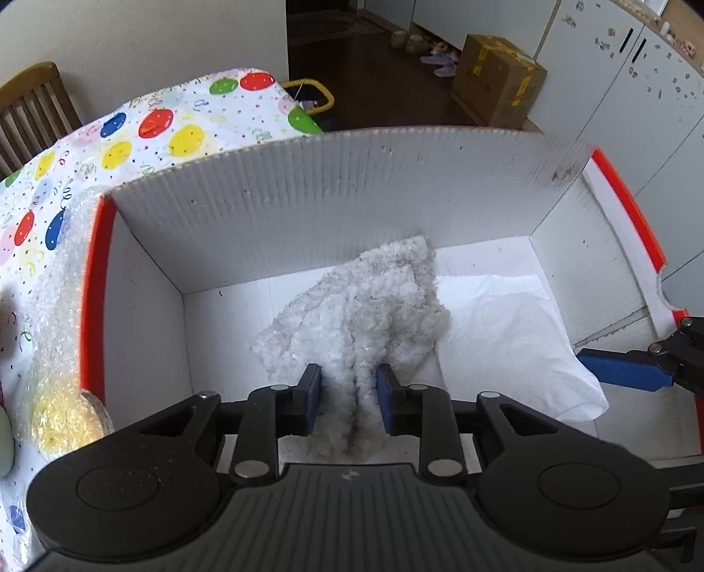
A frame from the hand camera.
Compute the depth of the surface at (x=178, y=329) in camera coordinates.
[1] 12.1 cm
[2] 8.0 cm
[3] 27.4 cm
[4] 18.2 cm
[4] 18.2 cm
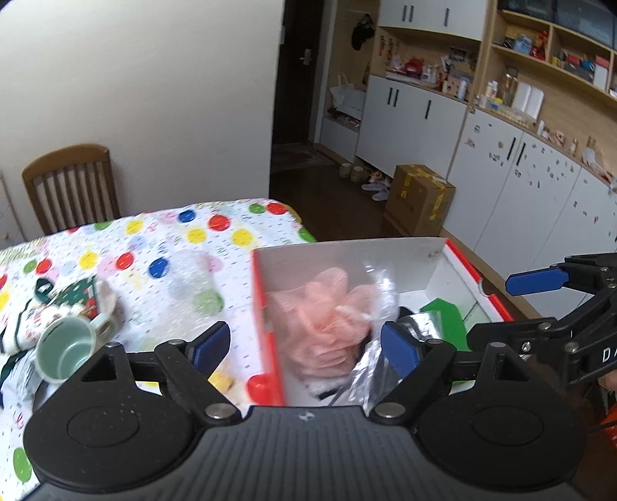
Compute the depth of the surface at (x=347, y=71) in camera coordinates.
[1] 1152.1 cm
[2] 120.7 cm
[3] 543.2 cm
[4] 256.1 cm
[4] 256.1 cm
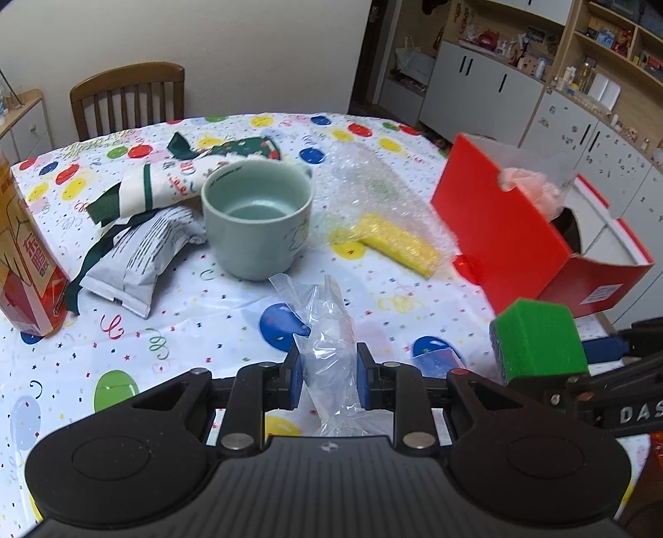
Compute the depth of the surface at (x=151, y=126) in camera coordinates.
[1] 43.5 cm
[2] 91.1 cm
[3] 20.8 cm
[1] 43.5 cm
